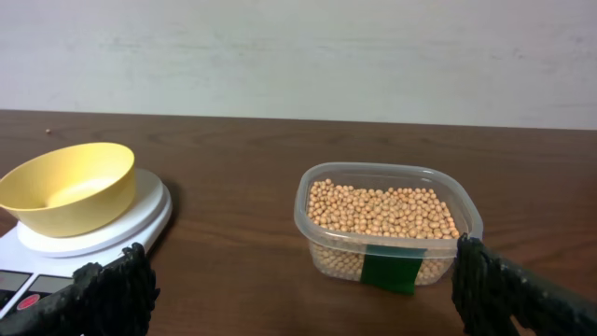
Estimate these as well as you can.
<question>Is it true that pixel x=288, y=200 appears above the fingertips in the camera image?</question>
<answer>Yes.</answer>
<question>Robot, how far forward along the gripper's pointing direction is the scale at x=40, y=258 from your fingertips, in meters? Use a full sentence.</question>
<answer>Along the gripper's pointing direction, the scale at x=40, y=258 lies ahead of the fingertips by 0.150 m.</answer>
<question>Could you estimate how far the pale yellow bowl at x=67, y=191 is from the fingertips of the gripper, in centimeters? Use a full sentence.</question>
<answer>The straight-line distance between the gripper tips and the pale yellow bowl at x=67, y=191 is 35.3 cm.</answer>
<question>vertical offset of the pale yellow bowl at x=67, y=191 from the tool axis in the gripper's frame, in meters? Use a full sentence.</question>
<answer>The TCP, moving up or down in the tool frame to center on the pale yellow bowl at x=67, y=191, needs to go 0.095 m down.</answer>
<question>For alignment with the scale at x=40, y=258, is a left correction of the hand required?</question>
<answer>Yes</answer>
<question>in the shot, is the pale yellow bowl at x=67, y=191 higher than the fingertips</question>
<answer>Yes.</answer>
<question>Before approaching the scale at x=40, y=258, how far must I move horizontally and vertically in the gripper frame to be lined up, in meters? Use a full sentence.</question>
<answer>In the gripper's frame, pointing the fingers straight at the scale at x=40, y=258 calls for a shift of 0.244 m left and 0.127 m down.</answer>
